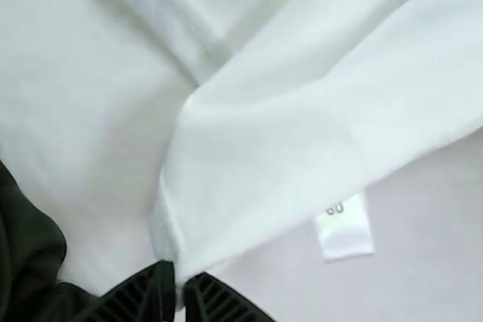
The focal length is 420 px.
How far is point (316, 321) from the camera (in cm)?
19.3
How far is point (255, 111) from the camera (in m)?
0.150
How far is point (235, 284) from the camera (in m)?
0.186
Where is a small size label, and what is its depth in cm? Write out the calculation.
Location: (344, 229)
Endpoints: (317, 232), (368, 223)
Size in the image = √((368 - 317)² + (232 - 223)²) = 52 px
Real size ≈ 2.1 cm
Depth = focal length · real size / size in the image = 420 · 2.1 / 52 = 17.0 cm
